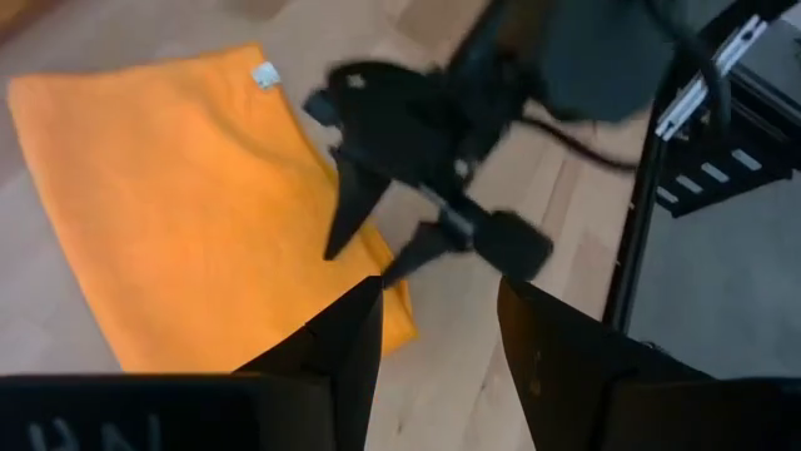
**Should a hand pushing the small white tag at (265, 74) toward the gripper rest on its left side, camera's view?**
Yes.

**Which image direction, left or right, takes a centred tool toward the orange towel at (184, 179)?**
Left.

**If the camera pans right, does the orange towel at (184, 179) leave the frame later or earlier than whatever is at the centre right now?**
Earlier.

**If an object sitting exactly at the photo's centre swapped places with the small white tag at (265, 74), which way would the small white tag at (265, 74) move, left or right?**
Right.

